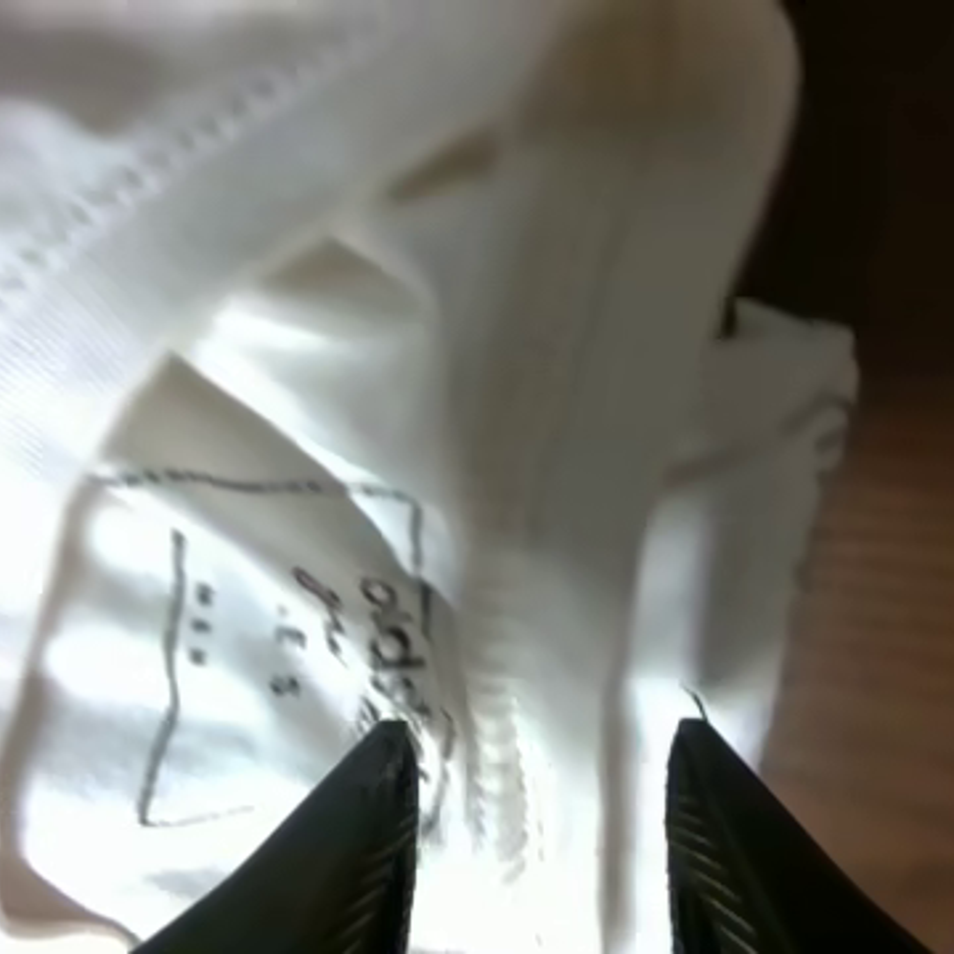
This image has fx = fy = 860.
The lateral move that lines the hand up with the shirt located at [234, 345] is 1.2 in left.
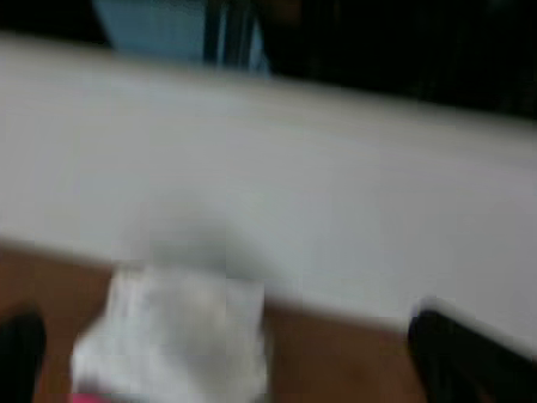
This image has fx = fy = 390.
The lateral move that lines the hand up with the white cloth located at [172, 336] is 2.7 in left.
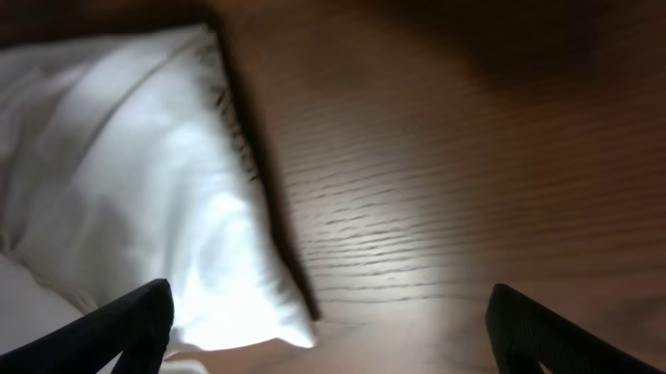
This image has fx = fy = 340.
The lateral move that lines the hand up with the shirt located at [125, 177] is 4.3 in left.
